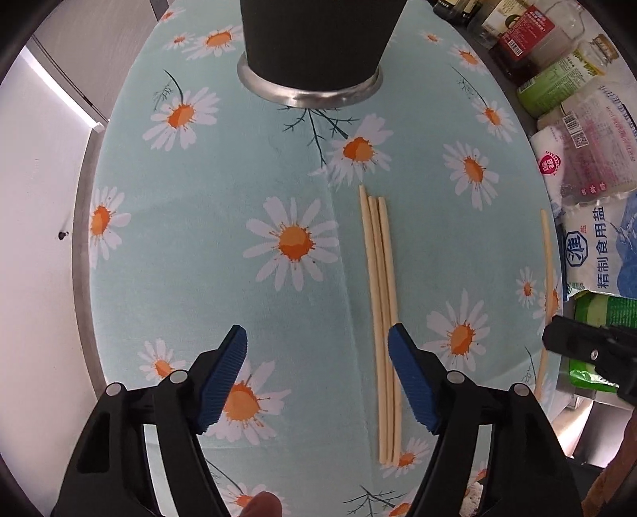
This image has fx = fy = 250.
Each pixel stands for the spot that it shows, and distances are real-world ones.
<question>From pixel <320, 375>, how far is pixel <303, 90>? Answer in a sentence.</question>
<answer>I'd say 18.8 centimeters.</answer>
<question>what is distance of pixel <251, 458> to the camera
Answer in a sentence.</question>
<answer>It's 12.5 centimeters away.</answer>
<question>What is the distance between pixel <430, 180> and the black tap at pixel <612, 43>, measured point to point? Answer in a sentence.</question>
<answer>I don't see any black tap in this image.</answer>
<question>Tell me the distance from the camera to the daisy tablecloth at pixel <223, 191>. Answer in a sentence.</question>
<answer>The depth is 13.7 centimeters.</answer>
